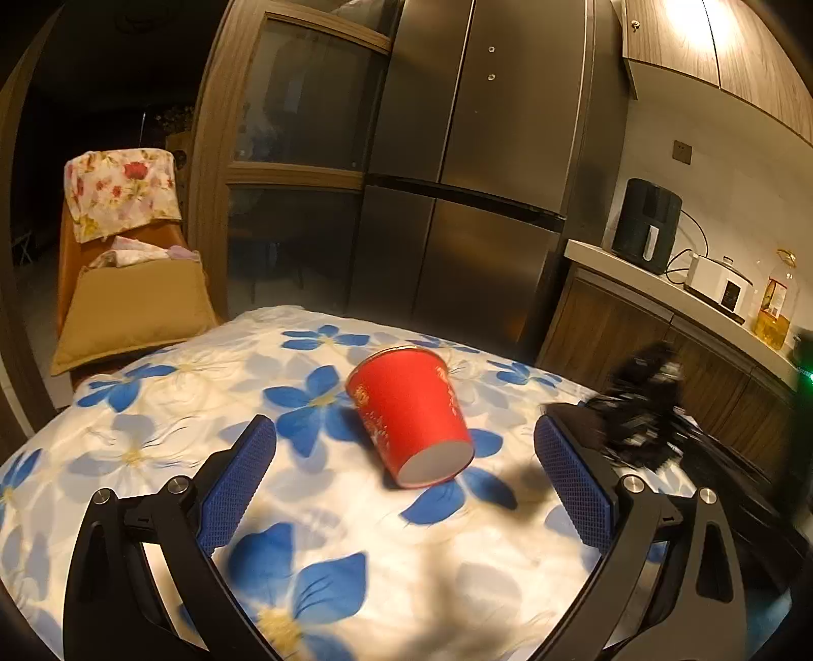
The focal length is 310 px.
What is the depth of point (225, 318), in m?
0.96
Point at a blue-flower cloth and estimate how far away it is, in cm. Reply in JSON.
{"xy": [153, 406], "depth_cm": 17.9}
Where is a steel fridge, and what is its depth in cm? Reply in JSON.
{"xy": [472, 168], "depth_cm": 73.5}
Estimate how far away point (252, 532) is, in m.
0.13
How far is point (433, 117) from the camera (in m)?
0.77
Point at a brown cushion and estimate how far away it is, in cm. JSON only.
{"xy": [137, 300], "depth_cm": 49.2}
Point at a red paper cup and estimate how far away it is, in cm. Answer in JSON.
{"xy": [413, 414], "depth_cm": 17.8}
